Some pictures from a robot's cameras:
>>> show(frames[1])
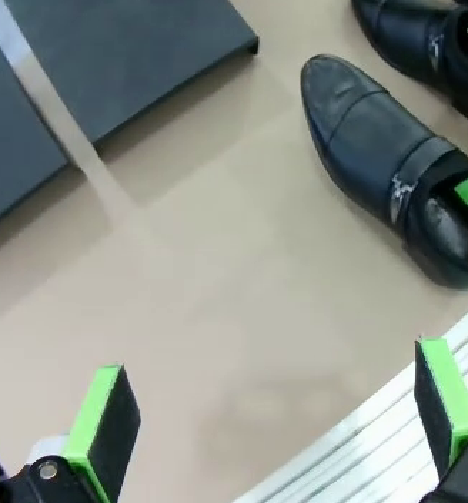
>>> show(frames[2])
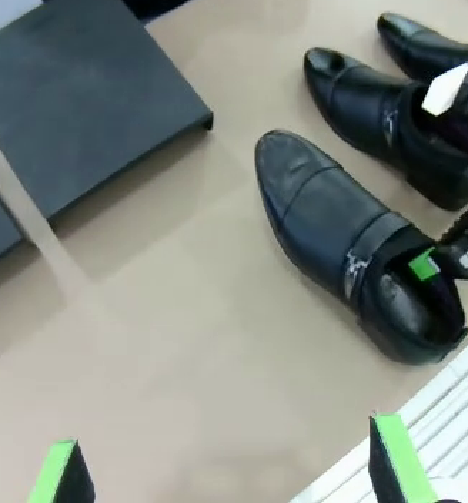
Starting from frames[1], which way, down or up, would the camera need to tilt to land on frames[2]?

up

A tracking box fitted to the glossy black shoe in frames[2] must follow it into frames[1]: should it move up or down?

up

